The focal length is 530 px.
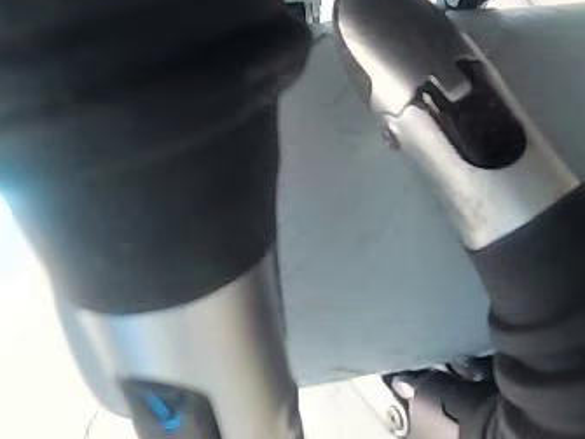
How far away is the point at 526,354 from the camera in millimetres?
84

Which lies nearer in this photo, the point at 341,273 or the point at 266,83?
the point at 266,83

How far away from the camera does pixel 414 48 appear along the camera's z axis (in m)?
0.086

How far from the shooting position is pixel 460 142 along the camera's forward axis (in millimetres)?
84

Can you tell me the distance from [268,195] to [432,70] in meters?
0.037

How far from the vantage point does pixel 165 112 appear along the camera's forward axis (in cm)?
5.6

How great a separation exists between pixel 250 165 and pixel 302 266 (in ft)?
0.120

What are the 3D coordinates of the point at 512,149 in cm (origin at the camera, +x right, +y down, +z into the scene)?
(3.5, -1.1, 8.2)

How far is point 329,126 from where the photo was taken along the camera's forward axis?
9.8 cm

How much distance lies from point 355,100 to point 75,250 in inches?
2.24

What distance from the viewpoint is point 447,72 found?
0.084 m

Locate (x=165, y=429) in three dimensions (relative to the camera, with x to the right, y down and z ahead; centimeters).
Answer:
(-1.8, 2.9, 7.7)

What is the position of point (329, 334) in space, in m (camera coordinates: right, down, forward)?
(0.007, 0.022, 0.101)

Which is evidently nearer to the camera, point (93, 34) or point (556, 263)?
point (93, 34)

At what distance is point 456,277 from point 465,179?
0.023 m

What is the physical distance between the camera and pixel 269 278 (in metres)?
0.075

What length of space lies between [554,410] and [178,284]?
0.059m

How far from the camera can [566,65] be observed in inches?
4.08

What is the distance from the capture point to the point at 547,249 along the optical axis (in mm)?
81

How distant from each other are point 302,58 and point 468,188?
0.121 feet
